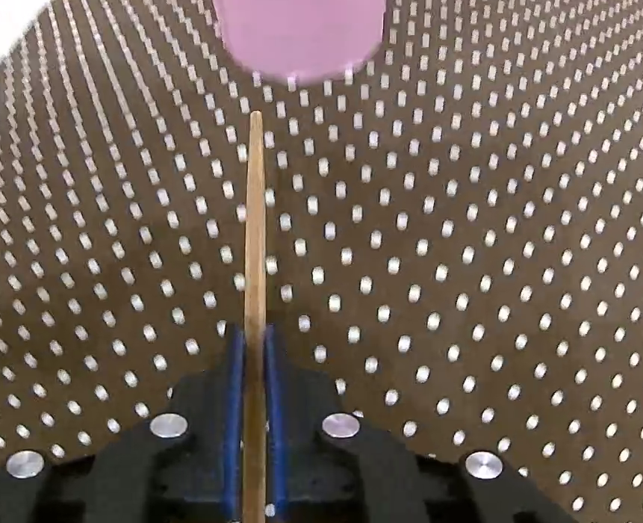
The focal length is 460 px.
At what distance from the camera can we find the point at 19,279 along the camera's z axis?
0.176m

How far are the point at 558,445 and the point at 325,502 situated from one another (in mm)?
124

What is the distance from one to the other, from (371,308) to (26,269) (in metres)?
0.152

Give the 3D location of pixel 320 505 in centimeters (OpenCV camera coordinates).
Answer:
(0.1, 4.2, 7.2)

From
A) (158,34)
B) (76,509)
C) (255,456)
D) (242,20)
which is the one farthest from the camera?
(158,34)

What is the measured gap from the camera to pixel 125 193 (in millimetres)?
197

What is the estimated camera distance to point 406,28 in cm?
23.9

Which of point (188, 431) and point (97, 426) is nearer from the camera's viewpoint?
point (188, 431)

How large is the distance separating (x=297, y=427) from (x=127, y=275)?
0.122 m

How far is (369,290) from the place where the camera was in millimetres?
178

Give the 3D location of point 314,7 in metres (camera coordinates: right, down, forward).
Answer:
(0.000, -0.105, 0.173)

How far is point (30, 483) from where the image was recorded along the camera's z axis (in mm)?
61

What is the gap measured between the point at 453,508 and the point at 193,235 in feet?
0.488

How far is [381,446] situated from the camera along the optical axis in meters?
0.081

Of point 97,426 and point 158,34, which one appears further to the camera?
point 158,34

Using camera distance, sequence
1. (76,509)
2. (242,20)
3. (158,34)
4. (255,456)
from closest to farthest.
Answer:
(76,509), (255,456), (242,20), (158,34)

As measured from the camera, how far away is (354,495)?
0.072 meters

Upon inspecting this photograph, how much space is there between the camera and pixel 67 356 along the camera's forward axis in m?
0.163

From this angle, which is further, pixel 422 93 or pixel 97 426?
pixel 422 93

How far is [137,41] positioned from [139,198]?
0.119m

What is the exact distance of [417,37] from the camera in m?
0.237

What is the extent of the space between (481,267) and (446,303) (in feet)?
0.074

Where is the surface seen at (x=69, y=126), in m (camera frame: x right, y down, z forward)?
(-0.134, -0.072, 0.213)
